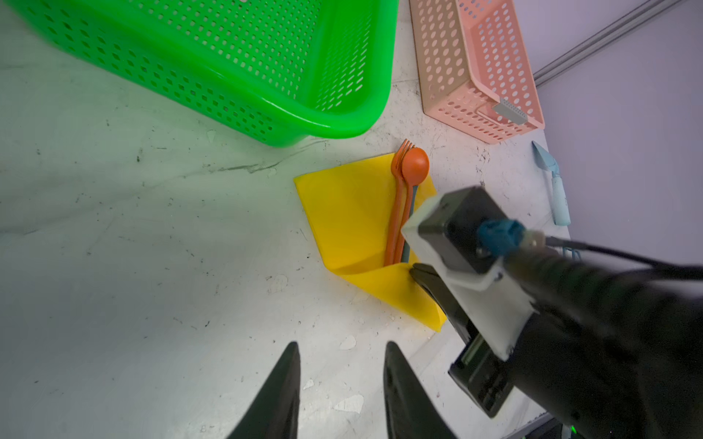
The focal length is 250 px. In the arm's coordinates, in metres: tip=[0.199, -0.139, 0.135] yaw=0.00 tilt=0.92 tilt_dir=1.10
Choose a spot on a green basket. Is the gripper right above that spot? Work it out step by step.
Green basket: at (282, 67)
Where the gripper would land: (262, 332)
Offset right in the picture ≈ -0.005 m, ignoring height (the point only appears right of the landing spot because of the viewpoint)
Offset up in the picture ≈ 0.237 m
Picture right, in the arm's axes = (cos(yaw), sin(yaw)) = (cos(0.00), sin(0.00)) = (1.000, 0.000)
Picture up, in the arm's axes = (-sin(yaw), cos(yaw)) = (0.000, 1.000)
Move = offset right × picture right + offset up × picture up = -0.005 × (1.000, 0.000) + 0.237 × (0.000, 1.000) = (-0.005, 0.237) m
Goal = tip + move = (0.199, -0.139) + (-0.005, 0.237) = (0.194, 0.098) m
Distance to move = √((-0.005)² + 0.237²) = 0.237 m
Lined up (within 0.02 m)? 0.237 ≥ 0.02, so no
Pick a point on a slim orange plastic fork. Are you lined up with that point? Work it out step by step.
Slim orange plastic fork: at (394, 224)
Where the gripper would land: (262, 332)
Offset right in the picture ≈ 0.135 m
Offset up in the picture ≈ 0.098 m
Picture right, in the arm's axes = (cos(yaw), sin(yaw)) = (cos(0.00), sin(0.00)) = (1.000, 0.000)
Picture up, in the arm's axes = (-sin(yaw), cos(yaw)) = (0.000, 1.000)
Move = offset right × picture right + offset up × picture up = 0.135 × (1.000, 0.000) + 0.098 × (0.000, 1.000) = (0.135, 0.098) m
Goal = tip + move = (0.199, -0.139) + (0.135, 0.098) = (0.334, -0.041) m
Distance to move = √(0.135² + 0.098²) = 0.167 m
Lined up (within 0.02 m)? 0.167 ≥ 0.02, so no
